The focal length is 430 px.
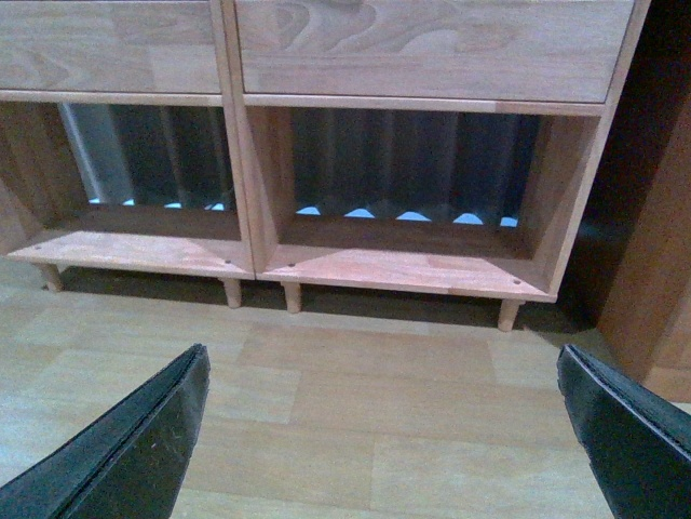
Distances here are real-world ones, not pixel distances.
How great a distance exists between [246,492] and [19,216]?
831 millimetres

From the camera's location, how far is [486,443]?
26.54 inches

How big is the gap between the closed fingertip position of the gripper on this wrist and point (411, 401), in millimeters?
689

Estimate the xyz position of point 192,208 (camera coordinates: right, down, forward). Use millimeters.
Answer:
(-427, -157, 1202)

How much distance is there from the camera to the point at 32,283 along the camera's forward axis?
1.021 metres

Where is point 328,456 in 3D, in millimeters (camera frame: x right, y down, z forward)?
(-25, 295, 656)

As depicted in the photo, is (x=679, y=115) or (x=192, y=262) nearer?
(x=679, y=115)

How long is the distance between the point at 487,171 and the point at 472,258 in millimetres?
246

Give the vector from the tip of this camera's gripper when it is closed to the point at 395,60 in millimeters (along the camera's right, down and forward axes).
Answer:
(67, -323, 530)

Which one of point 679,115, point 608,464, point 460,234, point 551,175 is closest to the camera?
point 608,464

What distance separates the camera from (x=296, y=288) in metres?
0.921

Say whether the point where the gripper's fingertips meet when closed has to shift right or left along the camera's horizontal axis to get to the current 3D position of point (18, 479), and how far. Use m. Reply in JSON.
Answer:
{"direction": "left", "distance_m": 0.054}

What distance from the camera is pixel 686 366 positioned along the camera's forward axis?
71.7 centimetres

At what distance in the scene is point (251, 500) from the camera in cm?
60.1

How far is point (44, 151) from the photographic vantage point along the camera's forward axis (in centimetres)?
101.6

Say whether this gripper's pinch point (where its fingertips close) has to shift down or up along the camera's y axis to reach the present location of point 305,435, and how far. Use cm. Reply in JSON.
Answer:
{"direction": "down", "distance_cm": 25.2}

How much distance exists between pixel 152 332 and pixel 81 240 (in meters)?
0.327

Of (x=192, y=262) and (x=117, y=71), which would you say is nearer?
(x=117, y=71)

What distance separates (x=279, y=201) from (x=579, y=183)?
0.593 m

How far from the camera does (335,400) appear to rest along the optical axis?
0.747 m

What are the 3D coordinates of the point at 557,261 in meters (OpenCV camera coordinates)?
(0.403, -0.006, 0.811)

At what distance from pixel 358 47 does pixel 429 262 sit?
18.68 inches

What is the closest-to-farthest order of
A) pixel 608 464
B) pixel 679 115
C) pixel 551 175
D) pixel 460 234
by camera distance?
pixel 608 464 → pixel 679 115 → pixel 551 175 → pixel 460 234

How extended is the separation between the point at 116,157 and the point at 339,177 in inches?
23.69

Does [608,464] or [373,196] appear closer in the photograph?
[608,464]

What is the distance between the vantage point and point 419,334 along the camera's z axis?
34.99 inches

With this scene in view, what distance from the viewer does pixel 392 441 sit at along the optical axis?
2.229ft
